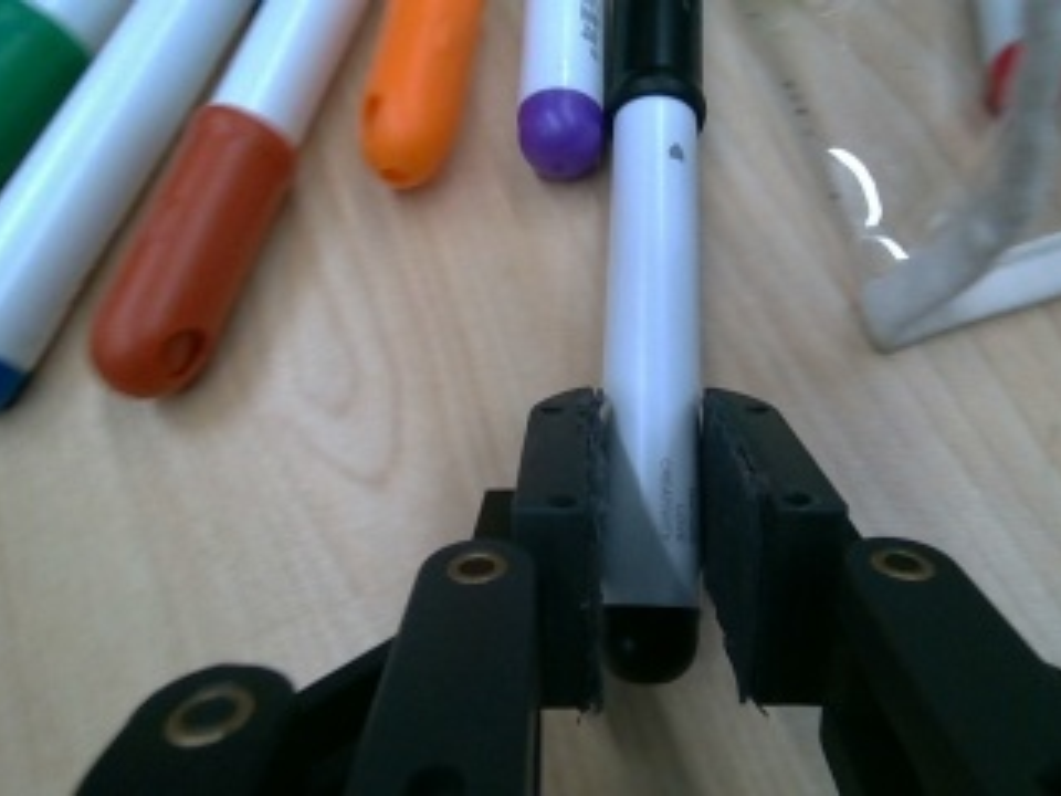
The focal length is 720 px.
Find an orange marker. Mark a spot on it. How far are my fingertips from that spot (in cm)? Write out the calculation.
Where the fingertips would meet: pixel (646, 440), depth ≈ 11.2 cm
Orange marker: pixel (422, 87), depth ≈ 12.3 cm
Forward = object depth - fingertip depth = 12.3 - 11.2 = 1.1 cm
Right of the fingertips ≈ -3.7 cm
Down from the fingertips ≈ -6.0 cm
Total distance = sqrt(forward^2 + right^2 + down^2) = sqrt(1.1^2 + (-3.7)^2 + (-6.0)^2) = 7.1 cm
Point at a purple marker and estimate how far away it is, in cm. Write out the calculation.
Position in the image: (561, 124)
Opposite edges: (522, 89), (601, 89)
Size in the image = 601 - 522 = 79 px
Real size ≈ 1.4 cm
Depth = focal length * real size / size in the image = 720 * 1.4 / 79 = 12.8 cm
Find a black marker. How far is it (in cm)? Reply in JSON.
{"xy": [651, 333], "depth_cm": 9.3}
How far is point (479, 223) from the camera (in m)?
0.13
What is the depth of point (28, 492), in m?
0.11
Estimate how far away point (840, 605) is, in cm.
6.7
